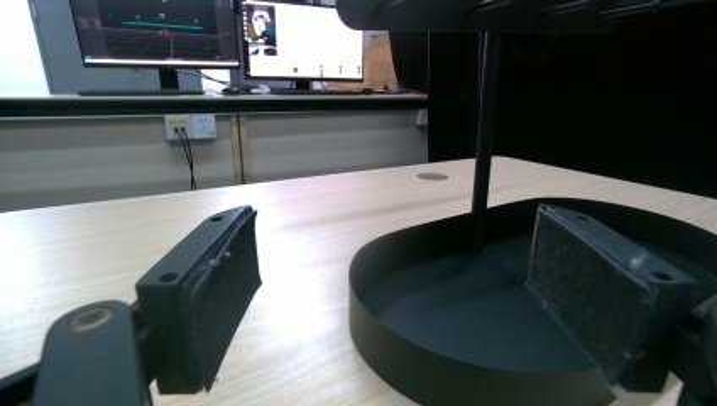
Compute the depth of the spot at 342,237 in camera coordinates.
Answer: 0.345 m
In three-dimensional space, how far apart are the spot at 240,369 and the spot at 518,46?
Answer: 1.329 m
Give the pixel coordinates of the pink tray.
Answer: I don't see a pink tray.
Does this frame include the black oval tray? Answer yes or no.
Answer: yes
